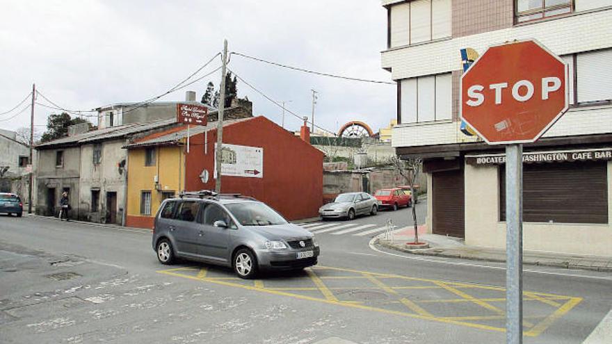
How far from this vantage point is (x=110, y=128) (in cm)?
3825

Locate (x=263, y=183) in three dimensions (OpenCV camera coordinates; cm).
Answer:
(-255, 72, 2878)

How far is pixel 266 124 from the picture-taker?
29.5 metres

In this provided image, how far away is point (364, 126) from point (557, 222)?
55.6 metres

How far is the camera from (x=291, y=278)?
9875mm

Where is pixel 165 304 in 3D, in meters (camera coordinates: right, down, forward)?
(-2.28, 2.15, 7.71)

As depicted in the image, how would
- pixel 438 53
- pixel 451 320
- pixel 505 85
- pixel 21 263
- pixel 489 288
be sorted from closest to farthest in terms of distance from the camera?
pixel 505 85 < pixel 451 320 < pixel 489 288 < pixel 21 263 < pixel 438 53

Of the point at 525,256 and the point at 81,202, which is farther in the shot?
the point at 81,202

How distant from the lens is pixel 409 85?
59.3 feet

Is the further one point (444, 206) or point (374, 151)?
point (374, 151)

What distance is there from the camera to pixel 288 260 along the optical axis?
945cm

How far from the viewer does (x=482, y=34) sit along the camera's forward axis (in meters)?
16.5

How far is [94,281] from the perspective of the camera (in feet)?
31.8

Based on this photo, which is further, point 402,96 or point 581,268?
point 402,96

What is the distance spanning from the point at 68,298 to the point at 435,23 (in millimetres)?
15095

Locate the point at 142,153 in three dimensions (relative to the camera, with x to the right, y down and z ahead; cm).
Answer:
(-922, -102, 2670)

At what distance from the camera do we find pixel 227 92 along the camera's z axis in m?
64.7

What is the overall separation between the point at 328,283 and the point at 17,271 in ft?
23.3

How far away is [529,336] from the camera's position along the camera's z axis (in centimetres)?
596

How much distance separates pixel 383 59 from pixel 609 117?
8.03m

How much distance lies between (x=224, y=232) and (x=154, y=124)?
23.9 meters

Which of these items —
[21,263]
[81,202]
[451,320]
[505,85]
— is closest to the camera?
[505,85]

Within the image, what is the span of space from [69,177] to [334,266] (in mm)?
26603
